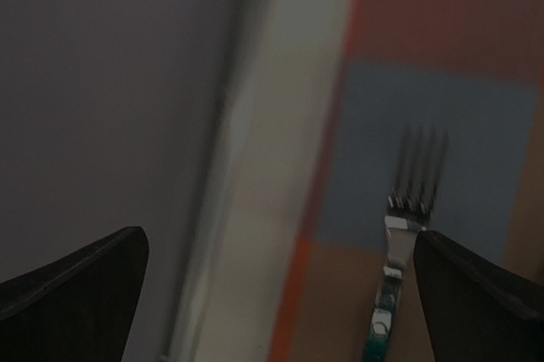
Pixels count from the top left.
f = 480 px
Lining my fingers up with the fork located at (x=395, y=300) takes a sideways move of 5.9 cm to the right.
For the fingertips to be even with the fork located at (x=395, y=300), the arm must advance 3.6 cm.
